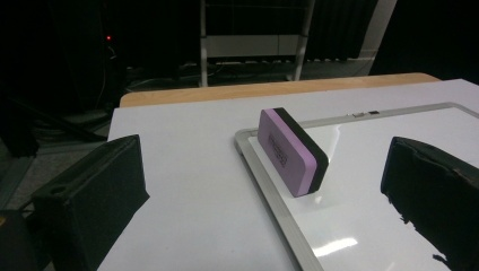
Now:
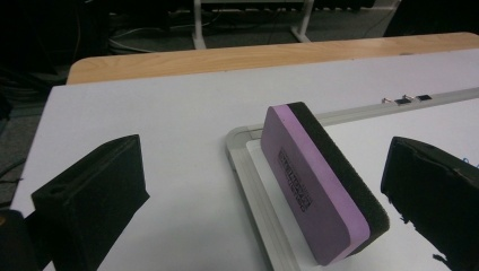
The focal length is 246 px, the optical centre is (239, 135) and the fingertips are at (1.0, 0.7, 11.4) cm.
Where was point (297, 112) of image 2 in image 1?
[279, 112]
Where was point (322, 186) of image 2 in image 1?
[291, 144]
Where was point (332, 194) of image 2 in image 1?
[296, 147]
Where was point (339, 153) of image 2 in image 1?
[302, 130]
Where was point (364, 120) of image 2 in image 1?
[330, 125]
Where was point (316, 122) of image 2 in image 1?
[290, 116]
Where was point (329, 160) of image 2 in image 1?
[296, 133]
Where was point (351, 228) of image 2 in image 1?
[306, 161]
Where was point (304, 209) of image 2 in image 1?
[284, 165]
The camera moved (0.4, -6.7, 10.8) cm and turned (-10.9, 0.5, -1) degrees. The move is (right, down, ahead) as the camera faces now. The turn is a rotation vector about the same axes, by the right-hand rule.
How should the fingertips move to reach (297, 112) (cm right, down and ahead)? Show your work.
In image 1: (279, 112)
Lens distortion: small
Corrected for the turn = (279, 112) rotated by (10.9, -0.5, 1) degrees = (279, 64)
Disparity in y = 64 - 112 = -48 px
Pixels from centre = 64 - 135 = -71 px
Depth = (focal length * move down - pixels from centre * move ahead) / disparity = (246 * (-6.7) - (-71) * 10.8) / (-48) = (-1648.2 - (-766.8)) / (-48) = -881.4 / (-48) = 18.4 cm
Right of the camera = (x - centre x) * depth / focal length = (297 - 239) * 18.4 / 246 = 4.3 cm
Down from the camera = (y - centre y) * depth / focal length = (112 - 135) * 18.4 / 246 = -1.7 cm
Offset = (right, down, depth) - fingertips = (4.3, -1.7, 18.4) - (1.0, 0.7, 11.4) = (3.3, -2.4, 7.0) cm
Between the fingers? no
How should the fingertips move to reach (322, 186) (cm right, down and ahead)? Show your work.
In image 1: (291, 144)
Lens distortion: small
Corrected for the turn = (291, 144) rotated by (10.9, -0.5, 1) degrees = (290, 98)
Disparity in y = 98 - 186 = -88 px
Pixels from centre = 98 - 135 = -37 px
Depth = (focal length * move down - pixels from centre * move ahead) / disparity = (246 * (-6.7) - (-37) * 10.8) / (-88) = (-1648.2 - (-399.6)) / (-88) = -1248.6 / (-88) = 14.2 cm
Right of the camera = (x - centre x) * depth / focal length = (322 - 239) * 14.2 / 246 = 4.8 cm
Down from the camera = (y - centre y) * depth / focal length = (186 - 135) * 14.2 / 246 = 2.9 cm
Offset = (right, down, depth) - fingertips = (4.8, 2.9, 14.2) - (1.0, 0.7, 11.4) = (3.8, 2.2, 2.8) cm
Between the fingers? no
